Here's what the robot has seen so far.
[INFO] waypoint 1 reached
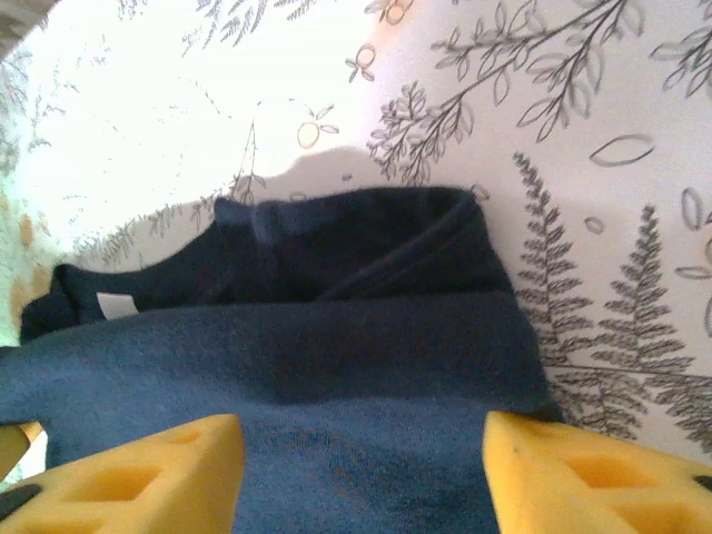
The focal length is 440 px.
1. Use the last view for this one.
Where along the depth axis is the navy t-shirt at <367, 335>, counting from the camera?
I'd estimate 114 millimetres.
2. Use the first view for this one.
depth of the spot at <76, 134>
It's roughly 217 millimetres from the lens.
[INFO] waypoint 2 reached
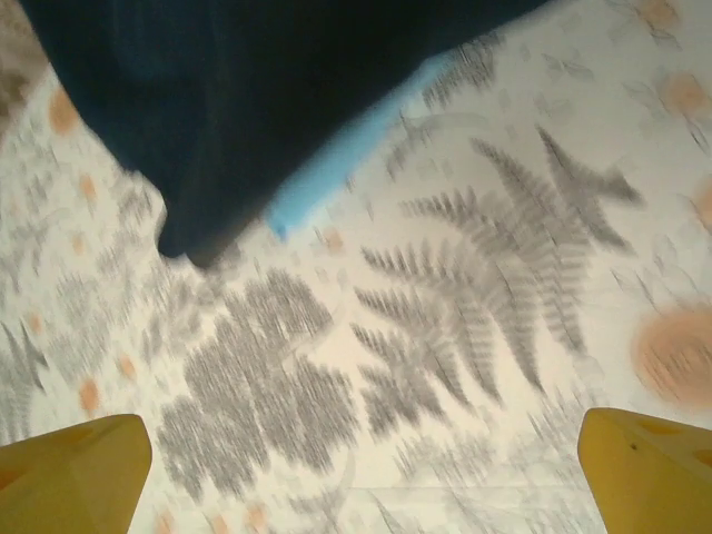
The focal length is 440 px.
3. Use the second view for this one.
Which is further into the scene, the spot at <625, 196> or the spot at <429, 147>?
The spot at <429, 147> is deeper.
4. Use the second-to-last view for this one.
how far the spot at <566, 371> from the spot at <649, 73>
Roughly 62 millimetres.
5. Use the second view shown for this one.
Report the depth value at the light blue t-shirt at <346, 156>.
It's 203 millimetres away.
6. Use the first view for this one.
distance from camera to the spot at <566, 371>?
95 millimetres from the camera.
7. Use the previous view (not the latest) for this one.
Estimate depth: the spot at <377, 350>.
Roughly 112 millimetres from the viewpoint.
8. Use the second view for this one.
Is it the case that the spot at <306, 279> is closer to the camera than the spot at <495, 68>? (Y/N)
N
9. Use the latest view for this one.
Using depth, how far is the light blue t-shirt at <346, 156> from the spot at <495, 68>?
My estimate is 77 millimetres.
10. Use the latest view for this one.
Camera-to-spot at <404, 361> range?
It's 207 millimetres away.
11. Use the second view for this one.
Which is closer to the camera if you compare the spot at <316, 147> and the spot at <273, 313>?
The spot at <316, 147> is closest.
